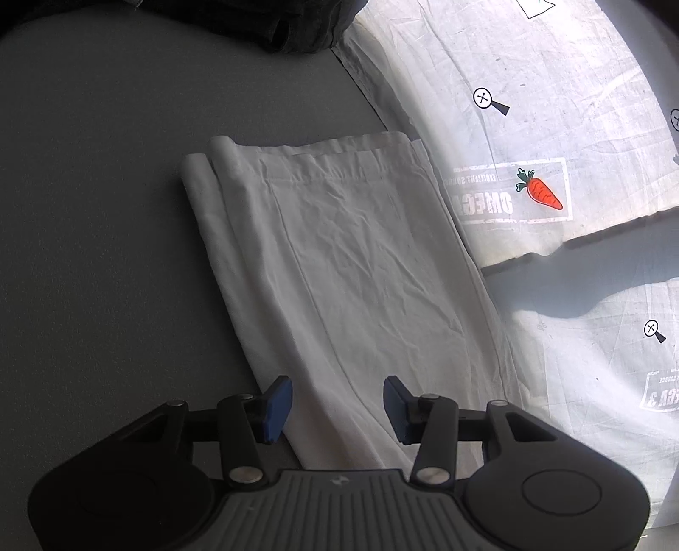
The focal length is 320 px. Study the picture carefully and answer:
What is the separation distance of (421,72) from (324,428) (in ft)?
1.46

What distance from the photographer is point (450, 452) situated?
0.07 meters

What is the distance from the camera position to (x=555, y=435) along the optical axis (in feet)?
0.21

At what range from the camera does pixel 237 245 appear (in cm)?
17.4

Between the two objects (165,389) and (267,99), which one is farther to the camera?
(267,99)

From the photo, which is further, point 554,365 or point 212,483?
point 554,365

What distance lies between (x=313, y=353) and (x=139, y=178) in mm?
149

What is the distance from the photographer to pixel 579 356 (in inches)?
14.27

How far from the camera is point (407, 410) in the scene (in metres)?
0.10

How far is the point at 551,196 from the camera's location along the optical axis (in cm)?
31.0

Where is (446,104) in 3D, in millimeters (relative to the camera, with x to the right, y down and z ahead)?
(150, -276, 340)

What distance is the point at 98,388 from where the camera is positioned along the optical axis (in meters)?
0.11

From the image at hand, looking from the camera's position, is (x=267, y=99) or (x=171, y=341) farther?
(x=267, y=99)

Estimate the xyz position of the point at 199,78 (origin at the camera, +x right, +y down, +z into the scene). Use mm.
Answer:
(-112, -187, 186)

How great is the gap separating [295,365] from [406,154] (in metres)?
0.25

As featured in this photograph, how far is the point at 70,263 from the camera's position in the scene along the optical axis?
109 millimetres

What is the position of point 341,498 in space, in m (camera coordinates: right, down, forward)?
(0.001, 0.038, 0.052)

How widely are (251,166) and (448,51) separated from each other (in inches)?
13.17

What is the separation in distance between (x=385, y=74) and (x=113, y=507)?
0.51 m

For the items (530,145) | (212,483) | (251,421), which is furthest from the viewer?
(530,145)

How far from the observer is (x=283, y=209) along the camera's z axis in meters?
0.20

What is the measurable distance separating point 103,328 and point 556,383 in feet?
1.85

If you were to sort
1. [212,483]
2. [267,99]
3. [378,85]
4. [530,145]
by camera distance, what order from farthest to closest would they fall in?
[378,85] > [530,145] > [267,99] > [212,483]
